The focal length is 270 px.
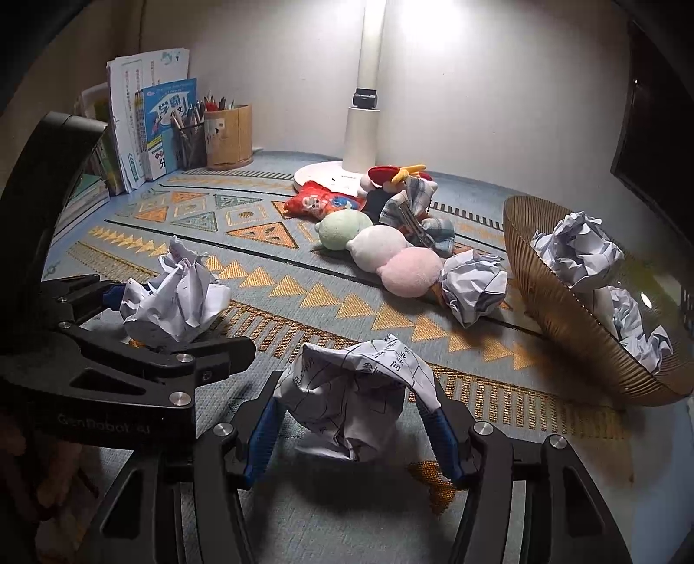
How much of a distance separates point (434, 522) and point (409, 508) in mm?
16

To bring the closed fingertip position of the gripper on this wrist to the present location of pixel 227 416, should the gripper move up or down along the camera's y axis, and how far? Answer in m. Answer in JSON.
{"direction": "down", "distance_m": 0.024}

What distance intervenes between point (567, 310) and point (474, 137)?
1.155 feet

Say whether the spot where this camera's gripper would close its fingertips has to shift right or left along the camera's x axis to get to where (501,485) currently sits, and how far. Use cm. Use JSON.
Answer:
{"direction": "right", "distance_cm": 3.7}

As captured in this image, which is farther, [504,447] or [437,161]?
[437,161]

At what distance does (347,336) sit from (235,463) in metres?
0.12

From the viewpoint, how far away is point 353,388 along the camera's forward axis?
3.57 inches

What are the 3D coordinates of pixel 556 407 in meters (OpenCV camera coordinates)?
(0.147, 0.073, 0.136)

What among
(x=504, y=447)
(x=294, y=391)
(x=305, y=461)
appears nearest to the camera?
(x=504, y=447)

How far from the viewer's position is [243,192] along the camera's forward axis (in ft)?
1.09

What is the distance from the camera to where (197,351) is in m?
0.10

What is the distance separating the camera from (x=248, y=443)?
0.217 ft

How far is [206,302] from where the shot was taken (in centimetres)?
13.4

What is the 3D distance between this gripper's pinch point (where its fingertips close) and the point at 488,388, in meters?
0.09

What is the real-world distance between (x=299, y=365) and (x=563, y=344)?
16.7 centimetres

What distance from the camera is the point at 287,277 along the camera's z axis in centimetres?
20.9

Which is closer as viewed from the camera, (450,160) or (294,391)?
(294,391)

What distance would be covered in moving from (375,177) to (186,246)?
0.21m

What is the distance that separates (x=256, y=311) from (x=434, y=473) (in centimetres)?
15.2

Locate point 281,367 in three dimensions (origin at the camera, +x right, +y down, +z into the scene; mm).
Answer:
(-40, 37, 151)

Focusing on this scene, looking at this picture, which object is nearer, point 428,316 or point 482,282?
point 482,282

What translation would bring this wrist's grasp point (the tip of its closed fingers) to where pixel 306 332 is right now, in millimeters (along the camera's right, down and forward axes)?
(-29, -19, 42)

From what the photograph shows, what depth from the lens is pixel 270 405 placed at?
0.09m

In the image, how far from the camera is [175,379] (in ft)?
0.25

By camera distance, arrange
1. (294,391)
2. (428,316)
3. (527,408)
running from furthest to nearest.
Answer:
1. (428,316)
2. (527,408)
3. (294,391)

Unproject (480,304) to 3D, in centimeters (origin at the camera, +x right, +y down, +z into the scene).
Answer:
(8.7, 0.0, 16.2)

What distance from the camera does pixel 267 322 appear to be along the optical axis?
0.17 meters
